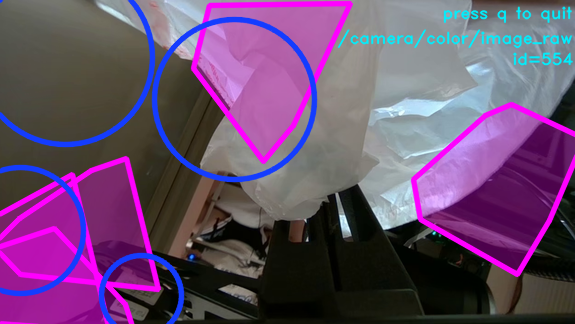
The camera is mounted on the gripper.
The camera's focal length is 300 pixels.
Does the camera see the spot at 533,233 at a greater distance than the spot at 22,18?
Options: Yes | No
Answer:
No
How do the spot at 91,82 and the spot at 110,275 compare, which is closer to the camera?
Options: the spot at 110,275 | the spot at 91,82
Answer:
the spot at 110,275
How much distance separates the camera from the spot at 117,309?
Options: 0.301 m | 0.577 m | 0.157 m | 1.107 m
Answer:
0.301 m
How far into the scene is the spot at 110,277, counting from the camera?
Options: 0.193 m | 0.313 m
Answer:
0.313 m
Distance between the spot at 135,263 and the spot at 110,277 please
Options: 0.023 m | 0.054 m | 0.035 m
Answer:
0.035 m
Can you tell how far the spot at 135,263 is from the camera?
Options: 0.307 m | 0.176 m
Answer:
0.307 m
